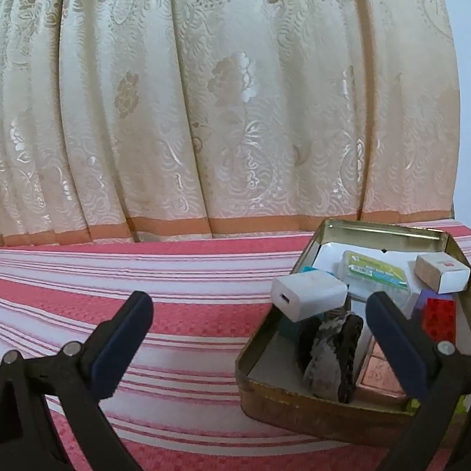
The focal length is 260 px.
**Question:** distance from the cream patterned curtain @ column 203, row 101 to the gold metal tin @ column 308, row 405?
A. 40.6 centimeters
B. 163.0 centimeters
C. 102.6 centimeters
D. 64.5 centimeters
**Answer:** A. 40.6 centimeters

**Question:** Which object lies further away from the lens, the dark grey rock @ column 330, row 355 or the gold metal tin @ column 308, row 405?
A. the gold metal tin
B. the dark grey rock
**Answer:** B. the dark grey rock

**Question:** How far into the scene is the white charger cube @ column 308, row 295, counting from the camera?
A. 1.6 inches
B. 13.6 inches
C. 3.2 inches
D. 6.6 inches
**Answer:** D. 6.6 inches

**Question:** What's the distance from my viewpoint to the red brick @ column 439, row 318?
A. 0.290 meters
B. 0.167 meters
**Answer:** B. 0.167 meters

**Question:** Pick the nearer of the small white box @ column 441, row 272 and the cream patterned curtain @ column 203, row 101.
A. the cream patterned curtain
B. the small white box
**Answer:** B. the small white box

